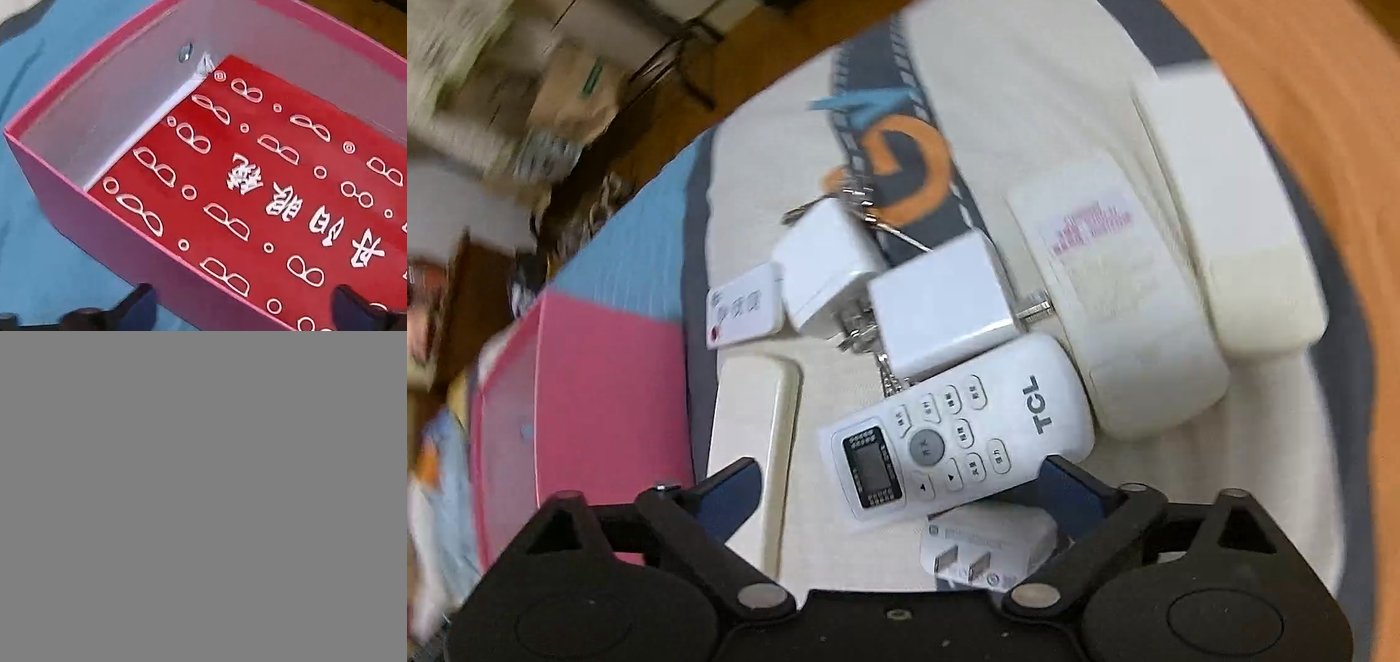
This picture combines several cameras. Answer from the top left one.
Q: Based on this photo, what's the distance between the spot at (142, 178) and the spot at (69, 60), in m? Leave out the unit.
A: 0.166
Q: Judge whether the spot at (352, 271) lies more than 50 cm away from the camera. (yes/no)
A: no
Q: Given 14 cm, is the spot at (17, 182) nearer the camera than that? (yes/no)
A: no
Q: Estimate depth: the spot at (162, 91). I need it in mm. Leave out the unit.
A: 325
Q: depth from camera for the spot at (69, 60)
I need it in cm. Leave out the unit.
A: 35.6
